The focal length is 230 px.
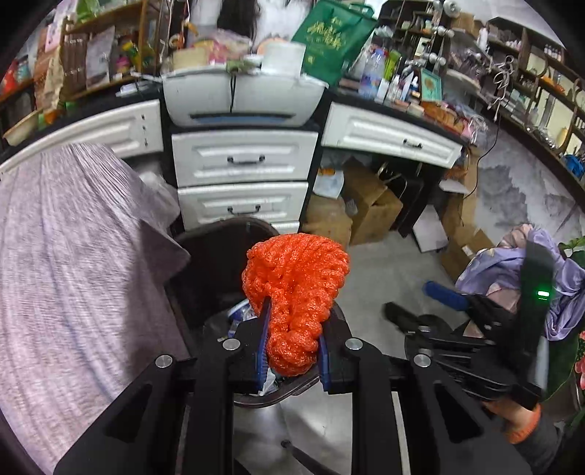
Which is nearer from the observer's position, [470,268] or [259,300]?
[259,300]

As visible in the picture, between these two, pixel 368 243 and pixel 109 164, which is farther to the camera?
pixel 368 243

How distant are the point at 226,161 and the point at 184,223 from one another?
10.49 inches

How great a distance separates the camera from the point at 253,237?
420mm

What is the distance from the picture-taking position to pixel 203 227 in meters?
0.376

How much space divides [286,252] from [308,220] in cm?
84.7

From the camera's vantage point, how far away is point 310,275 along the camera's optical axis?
11.0 cm

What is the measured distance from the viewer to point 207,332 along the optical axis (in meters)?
0.524

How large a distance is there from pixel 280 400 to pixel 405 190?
1.146 m

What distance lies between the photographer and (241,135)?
0.551 m

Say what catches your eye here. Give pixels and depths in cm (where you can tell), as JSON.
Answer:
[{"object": "mauve-grey cloth", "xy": [73, 256]}, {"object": "dark brown trash bin", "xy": [219, 256], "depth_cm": 42.4}, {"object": "grey floor", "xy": [384, 263], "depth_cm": 113.5}]

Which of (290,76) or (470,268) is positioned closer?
(290,76)

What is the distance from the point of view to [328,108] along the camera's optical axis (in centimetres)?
56.6

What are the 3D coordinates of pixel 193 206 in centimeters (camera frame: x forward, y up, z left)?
(66.4, 12.5, 32.0)

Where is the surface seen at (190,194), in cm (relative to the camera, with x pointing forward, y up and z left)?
(63.0, 15.6, 31.7)

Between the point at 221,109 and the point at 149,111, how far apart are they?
19.1 cm

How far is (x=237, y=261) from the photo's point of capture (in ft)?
1.502

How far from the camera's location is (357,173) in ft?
3.462
